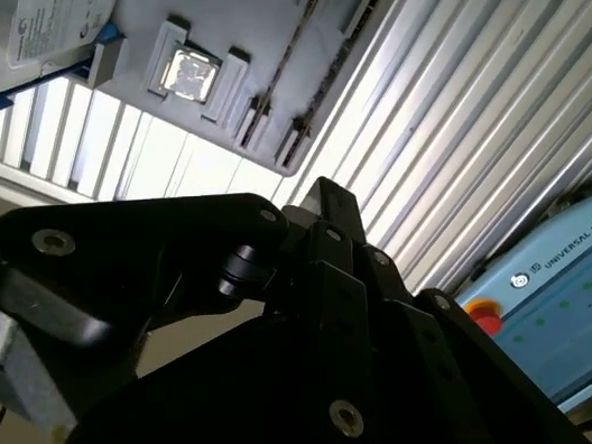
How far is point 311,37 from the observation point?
0.32m

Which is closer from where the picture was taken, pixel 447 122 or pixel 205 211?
pixel 205 211

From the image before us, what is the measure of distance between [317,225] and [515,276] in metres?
0.34

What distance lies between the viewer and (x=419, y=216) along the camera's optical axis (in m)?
0.41

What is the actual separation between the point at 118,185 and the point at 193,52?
14.0cm

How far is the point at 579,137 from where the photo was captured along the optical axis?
36.3 cm

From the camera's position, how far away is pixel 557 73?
1.108ft

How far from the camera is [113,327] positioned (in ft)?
0.23

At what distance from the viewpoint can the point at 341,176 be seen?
0.39m

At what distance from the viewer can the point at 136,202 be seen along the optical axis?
0.10m

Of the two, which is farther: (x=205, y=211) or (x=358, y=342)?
(x=205, y=211)

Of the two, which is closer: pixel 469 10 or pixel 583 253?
pixel 469 10

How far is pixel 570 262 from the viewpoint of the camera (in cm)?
38.8

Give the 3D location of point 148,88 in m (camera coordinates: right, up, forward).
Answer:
(-0.110, 0.100, 0.332)

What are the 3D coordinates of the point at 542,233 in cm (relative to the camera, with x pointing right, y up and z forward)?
(21.1, -1.0, 37.3)

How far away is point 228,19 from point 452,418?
0.31 meters

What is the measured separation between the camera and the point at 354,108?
354mm

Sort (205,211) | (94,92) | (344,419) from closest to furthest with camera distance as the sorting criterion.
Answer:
(344,419), (205,211), (94,92)

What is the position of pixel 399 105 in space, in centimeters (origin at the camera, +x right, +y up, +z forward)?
(8.3, 9.3, 35.2)

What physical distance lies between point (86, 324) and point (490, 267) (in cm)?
39.9

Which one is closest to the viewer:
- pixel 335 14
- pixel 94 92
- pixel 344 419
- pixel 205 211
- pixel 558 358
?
pixel 344 419

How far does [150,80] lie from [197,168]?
0.269ft

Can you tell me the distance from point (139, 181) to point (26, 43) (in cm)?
17.3
